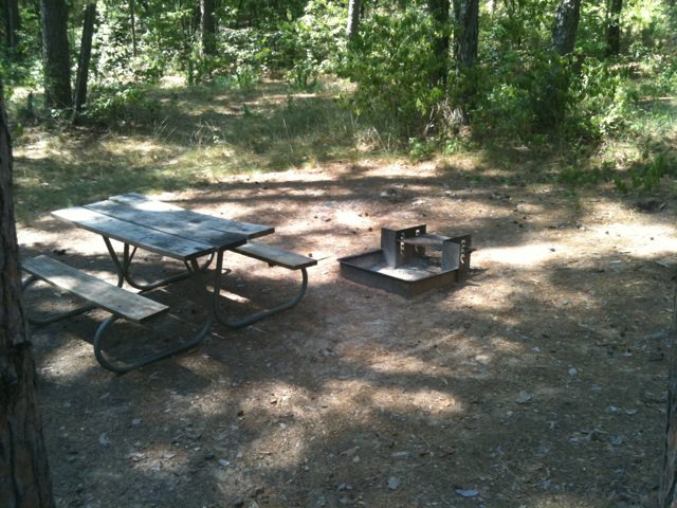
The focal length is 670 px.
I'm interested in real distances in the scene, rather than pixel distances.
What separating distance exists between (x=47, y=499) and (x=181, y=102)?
11541 mm

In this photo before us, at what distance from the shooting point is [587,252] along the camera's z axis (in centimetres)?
585

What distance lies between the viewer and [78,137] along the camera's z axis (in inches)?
416

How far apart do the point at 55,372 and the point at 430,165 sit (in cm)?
558

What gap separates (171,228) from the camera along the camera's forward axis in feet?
15.9

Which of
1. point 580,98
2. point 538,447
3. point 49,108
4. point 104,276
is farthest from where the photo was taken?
point 49,108

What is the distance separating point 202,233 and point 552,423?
2.57 m

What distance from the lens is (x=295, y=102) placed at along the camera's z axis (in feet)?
40.1

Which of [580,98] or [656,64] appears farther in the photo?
[656,64]

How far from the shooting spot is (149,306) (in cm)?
412

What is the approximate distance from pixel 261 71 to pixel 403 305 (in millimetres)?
11950

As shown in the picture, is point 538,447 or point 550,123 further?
point 550,123

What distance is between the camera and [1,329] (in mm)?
1989

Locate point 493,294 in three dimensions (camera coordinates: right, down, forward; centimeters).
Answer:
(119, 31, 518)

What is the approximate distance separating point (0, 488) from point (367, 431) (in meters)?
1.97

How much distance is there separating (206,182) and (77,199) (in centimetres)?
158

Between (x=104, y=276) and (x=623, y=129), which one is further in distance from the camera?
(x=623, y=129)

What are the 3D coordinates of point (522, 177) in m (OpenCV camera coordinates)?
(2.18, -0.91, 8.02)

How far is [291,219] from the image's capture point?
7254 millimetres

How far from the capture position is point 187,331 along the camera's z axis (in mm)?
4875

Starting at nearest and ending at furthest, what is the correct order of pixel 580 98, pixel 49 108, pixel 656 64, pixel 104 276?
pixel 104 276 < pixel 580 98 < pixel 49 108 < pixel 656 64

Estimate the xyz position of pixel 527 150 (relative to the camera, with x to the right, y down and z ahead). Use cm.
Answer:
(242, -132, 866)

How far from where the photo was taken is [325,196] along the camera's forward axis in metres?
7.87
